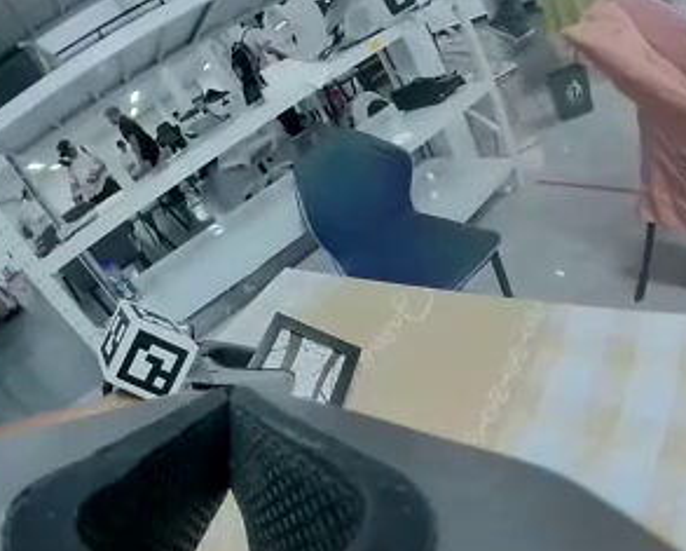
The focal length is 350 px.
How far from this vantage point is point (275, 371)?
0.370 m

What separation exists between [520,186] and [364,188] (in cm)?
101.5

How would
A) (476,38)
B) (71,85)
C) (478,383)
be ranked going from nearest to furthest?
(478,383) < (71,85) < (476,38)

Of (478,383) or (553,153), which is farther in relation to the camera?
(553,153)

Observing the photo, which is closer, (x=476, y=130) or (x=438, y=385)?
(x=438, y=385)

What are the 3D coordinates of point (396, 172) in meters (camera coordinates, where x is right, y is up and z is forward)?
(0.185, 0.331, 1.154)

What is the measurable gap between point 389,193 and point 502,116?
81.5 cm

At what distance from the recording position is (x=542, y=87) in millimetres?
2260

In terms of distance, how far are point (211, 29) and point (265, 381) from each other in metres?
1.444

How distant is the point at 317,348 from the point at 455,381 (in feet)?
0.501

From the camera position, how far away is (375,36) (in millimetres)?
1091

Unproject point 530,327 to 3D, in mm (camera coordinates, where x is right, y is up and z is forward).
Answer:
(201, -57, 383)

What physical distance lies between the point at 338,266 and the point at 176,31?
0.965 meters

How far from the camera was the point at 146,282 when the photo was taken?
1.328m

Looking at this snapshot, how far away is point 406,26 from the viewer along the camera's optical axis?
1.139 meters

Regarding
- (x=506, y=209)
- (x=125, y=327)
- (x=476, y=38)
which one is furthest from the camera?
(x=506, y=209)

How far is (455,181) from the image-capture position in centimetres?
174.9

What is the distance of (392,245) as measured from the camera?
1150 mm

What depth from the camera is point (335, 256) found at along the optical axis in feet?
3.551

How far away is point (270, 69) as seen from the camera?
40.65 inches

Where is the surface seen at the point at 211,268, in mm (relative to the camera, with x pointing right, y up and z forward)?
(-467, 18, 1211)

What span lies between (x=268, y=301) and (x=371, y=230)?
0.583m

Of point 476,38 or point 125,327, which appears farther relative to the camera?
point 476,38
